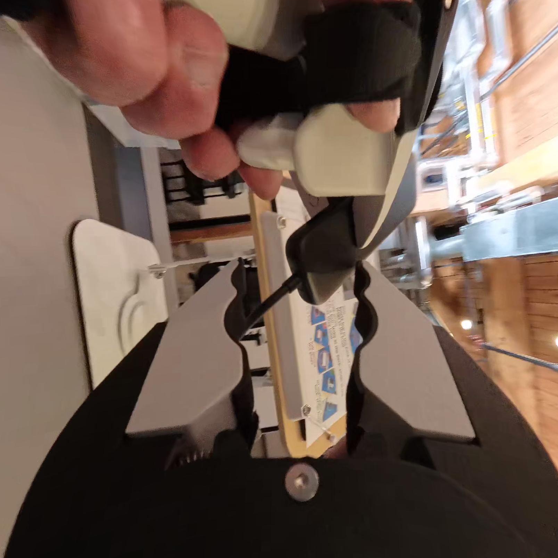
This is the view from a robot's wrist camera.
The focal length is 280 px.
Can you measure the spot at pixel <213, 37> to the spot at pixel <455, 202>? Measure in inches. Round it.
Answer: ~112 in.
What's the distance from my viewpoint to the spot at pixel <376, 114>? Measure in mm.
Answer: ~93 mm.
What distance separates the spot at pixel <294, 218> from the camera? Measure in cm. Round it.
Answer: ~31 cm.
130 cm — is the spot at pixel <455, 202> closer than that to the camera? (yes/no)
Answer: No.
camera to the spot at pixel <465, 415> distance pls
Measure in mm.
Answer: ~60 mm.
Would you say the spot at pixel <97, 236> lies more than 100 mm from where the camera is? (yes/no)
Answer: Yes.
